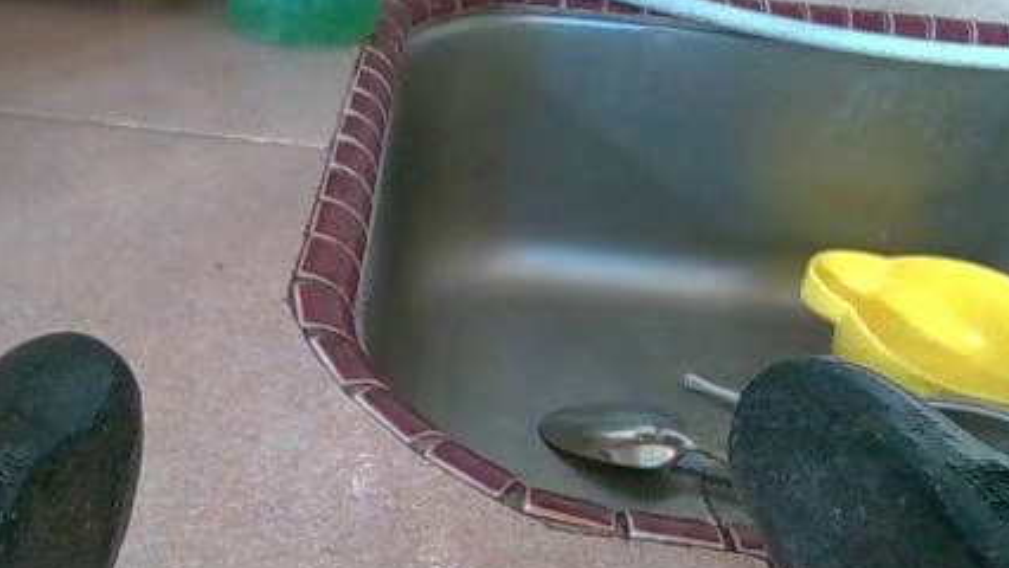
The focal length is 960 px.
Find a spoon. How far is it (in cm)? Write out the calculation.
Pixel: (602, 431)
Edge pixels: (542, 419), (711, 454)
Size in the image = sqrt((711 - 542)^2 + (454 - 419)^2) = 173 px
Real size ≈ 7.6 cm
Depth = focal length * real size / size in the image = 960 * 7.6 / 173 = 42.2 cm
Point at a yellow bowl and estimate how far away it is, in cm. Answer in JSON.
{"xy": [946, 325], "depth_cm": 43.5}
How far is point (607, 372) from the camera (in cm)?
45.8
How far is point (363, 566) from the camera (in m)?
0.170
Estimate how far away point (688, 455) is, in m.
0.421
